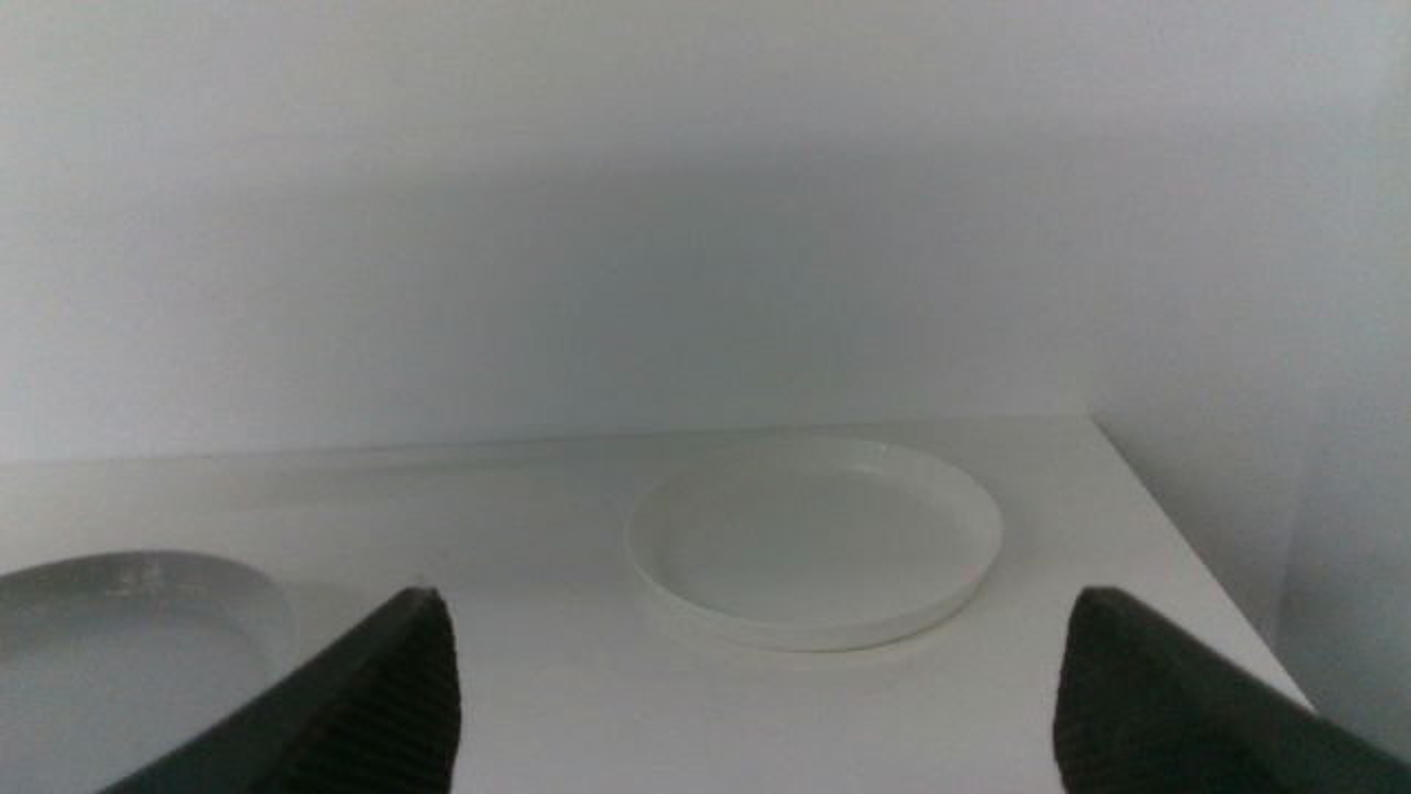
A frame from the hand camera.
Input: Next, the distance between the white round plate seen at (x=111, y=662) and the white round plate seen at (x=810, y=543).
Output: 0.335 m
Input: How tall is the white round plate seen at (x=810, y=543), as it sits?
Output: 0.018 m
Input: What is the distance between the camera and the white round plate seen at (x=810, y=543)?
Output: 0.510 m
